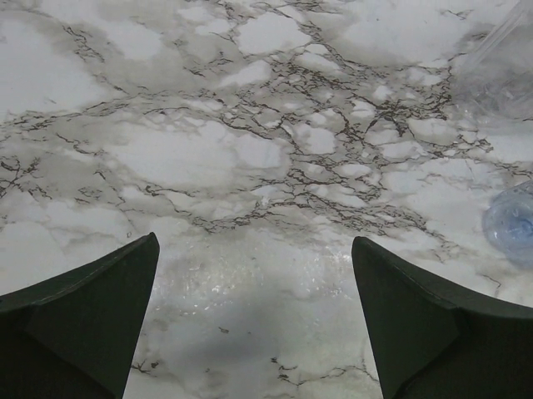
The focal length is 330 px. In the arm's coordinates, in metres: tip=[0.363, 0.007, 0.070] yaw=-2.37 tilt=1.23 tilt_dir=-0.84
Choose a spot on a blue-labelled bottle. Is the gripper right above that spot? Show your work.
Blue-labelled bottle: at (508, 220)
Where the gripper would land: (246, 264)
Error right in the image ≈ 0.187 m
Error up in the image ≈ 0.034 m
Image right, in the arm's axes = (cos(yaw), sin(yaw)) = (cos(-2.37), sin(-2.37)) = (-0.717, -0.697)
Image up, in the arm's axes = (-sin(yaw), cos(yaw)) = (0.697, -0.717)
Move = error right · image right + error up · image up = 0.187 · (-0.717, -0.697) + 0.034 · (0.697, -0.717) = (-0.110, -0.155) m
New position = tip + move = (0.363, 0.007) + (-0.110, -0.155) = (0.253, -0.148) m
Distance to move = √((-0.110)² + (-0.155)²) = 0.190 m
Lined up (within 0.02 m)? 0.190 ≥ 0.02, so no
